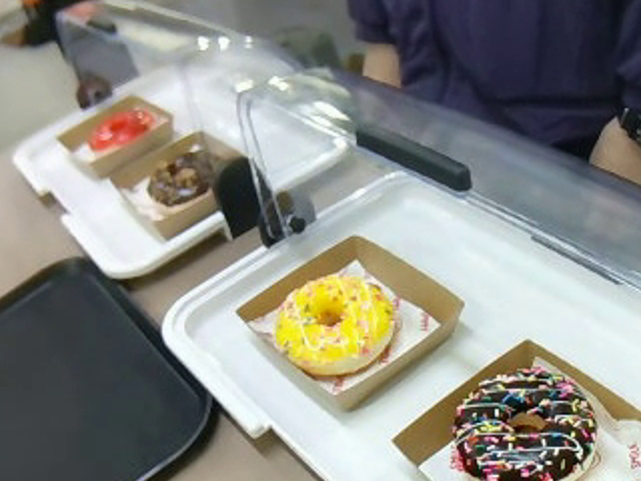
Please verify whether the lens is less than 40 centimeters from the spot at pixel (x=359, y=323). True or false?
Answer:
false
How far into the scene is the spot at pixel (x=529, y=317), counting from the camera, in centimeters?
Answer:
56.0 centimeters
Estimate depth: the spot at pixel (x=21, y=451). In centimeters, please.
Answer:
57.1 centimeters
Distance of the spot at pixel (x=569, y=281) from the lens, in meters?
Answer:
0.583 meters
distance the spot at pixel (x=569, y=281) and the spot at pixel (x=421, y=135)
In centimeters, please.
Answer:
22.1 centimeters
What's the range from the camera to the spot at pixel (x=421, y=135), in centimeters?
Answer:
45.0 centimeters
